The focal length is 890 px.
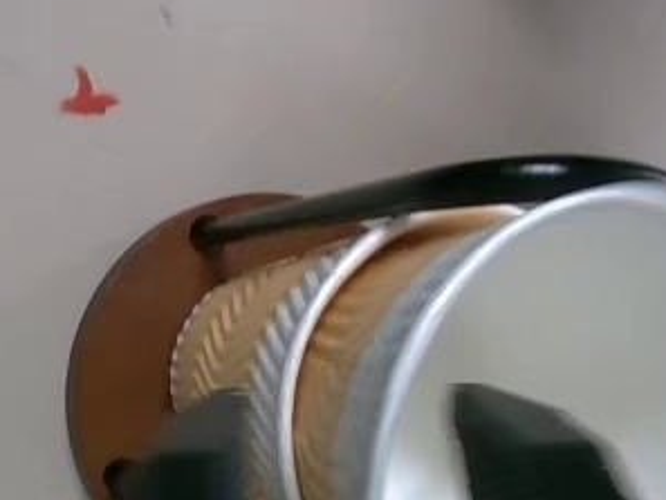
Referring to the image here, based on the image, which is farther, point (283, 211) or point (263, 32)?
point (263, 32)

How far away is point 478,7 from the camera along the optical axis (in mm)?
267

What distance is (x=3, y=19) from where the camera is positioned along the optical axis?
0.663ft

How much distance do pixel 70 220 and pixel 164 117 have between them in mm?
35

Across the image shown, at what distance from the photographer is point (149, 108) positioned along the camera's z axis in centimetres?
21.9

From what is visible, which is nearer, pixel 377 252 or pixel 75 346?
pixel 377 252

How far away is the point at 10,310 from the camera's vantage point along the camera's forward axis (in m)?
0.20

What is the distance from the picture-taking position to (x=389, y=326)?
0.12 metres

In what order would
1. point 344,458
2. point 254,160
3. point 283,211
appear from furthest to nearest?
point 254,160, point 283,211, point 344,458

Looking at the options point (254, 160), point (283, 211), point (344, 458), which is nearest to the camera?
point (344, 458)

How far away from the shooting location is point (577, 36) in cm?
28.4

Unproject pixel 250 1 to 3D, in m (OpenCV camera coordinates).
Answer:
(-0.022, -0.064, 0.233)

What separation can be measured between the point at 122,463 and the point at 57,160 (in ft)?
0.24

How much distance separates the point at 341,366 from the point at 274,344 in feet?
0.06

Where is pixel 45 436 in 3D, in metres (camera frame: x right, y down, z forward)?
(-0.069, 0.045, 0.206)

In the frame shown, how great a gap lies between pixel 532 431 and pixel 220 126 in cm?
15.8

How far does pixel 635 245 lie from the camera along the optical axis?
4.88 inches

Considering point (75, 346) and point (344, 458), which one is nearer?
point (344, 458)

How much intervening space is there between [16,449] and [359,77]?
0.436 feet

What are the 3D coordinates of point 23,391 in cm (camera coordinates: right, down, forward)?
(-7.4, 3.4, 20.4)

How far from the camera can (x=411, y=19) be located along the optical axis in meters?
0.26

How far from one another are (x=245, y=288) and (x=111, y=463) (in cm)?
5.5

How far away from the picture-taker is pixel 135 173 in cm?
21.7
